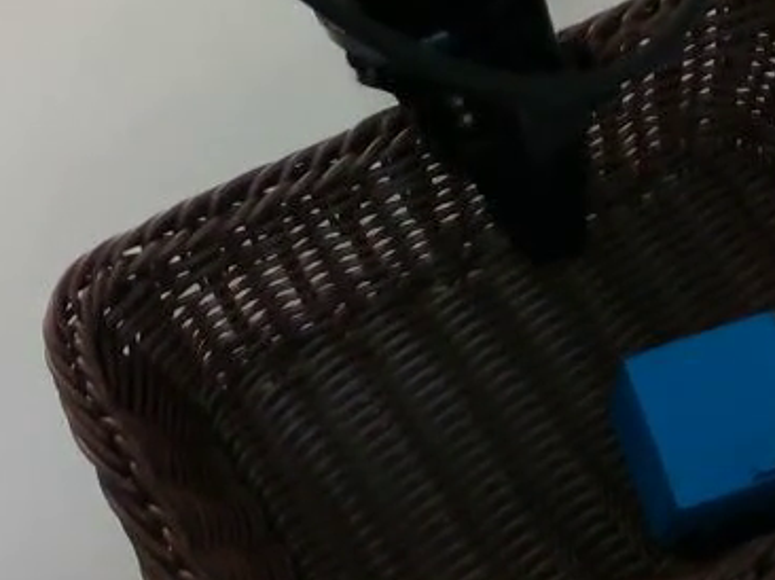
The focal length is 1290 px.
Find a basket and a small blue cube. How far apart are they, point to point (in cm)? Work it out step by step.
Basket: at (335, 403), depth: about 43.8 cm
Small blue cube: at (716, 418), depth: about 37.8 cm
Gap across the image: about 11.9 cm
Depth gap = 43.8 - 37.8 = 6.0 cm
Straight-line distance = sqrt(gap across the image^2 + depth gap^2) = sqrt(11.9^2 + 6.0^2) = 13.3 cm
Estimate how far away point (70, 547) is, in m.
0.426
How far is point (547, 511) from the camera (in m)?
0.424
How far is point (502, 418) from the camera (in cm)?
43.6
